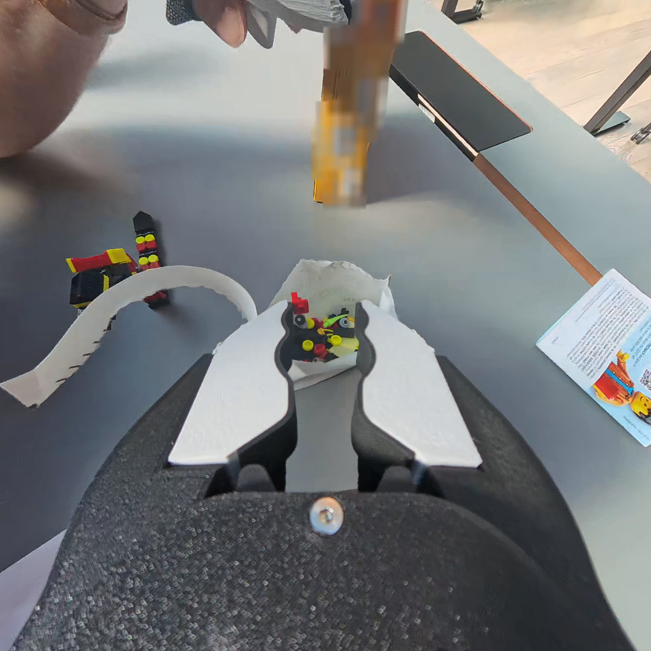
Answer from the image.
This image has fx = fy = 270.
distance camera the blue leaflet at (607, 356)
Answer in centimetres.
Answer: ~23.7 centimetres
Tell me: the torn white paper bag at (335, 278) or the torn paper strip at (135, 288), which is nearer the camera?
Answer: the torn paper strip
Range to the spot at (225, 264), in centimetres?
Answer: ~26.0 centimetres
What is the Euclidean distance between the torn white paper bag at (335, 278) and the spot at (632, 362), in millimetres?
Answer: ~272 millimetres
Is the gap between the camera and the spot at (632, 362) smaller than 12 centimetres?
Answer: no
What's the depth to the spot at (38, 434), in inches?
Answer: ~7.8 inches
